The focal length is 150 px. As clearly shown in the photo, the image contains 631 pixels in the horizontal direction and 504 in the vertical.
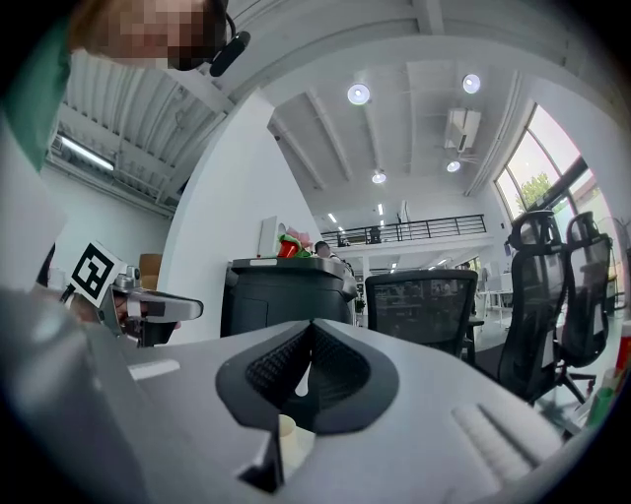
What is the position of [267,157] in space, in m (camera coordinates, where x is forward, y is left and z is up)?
(2.313, 0.808, 1.549)

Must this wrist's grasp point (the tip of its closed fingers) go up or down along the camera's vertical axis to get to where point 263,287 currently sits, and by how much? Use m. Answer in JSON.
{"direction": "down", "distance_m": 0.114}

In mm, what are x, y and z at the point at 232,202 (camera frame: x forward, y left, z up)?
(667, 404, 220)

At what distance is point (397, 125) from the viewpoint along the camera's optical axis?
349.3 centimetres

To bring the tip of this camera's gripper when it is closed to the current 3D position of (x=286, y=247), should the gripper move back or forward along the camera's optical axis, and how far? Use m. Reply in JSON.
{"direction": "forward", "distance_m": 0.470}

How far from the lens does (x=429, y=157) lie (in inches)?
162.29

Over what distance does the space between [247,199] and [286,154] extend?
14.358 ft

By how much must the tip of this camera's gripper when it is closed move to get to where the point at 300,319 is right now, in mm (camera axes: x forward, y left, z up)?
(389, 42, -205)

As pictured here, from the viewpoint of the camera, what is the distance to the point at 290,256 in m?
0.568

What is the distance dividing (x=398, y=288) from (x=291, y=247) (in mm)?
465

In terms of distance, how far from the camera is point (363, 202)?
589.4 cm

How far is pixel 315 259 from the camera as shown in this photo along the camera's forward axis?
50.5cm

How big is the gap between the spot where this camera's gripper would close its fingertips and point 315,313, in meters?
0.429

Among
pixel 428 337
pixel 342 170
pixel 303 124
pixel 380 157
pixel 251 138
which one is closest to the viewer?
pixel 428 337

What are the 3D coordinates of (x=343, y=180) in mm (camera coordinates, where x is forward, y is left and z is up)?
(6359, -1333, 3000)

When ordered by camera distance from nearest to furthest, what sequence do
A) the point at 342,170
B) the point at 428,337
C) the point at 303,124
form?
the point at 428,337
the point at 303,124
the point at 342,170

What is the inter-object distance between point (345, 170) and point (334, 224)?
7.990 ft

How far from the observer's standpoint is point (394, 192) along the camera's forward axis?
5319mm

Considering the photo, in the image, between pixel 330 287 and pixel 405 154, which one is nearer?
pixel 330 287

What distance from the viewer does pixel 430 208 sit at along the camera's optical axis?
466.2cm

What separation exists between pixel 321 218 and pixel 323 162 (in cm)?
250.3

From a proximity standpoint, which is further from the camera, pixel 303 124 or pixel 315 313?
pixel 303 124

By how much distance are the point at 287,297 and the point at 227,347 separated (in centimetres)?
49.3

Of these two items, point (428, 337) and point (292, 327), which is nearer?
point (292, 327)

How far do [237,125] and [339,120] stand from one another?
4.720 m

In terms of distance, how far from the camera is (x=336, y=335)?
0.080m

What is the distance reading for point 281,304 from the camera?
529 millimetres
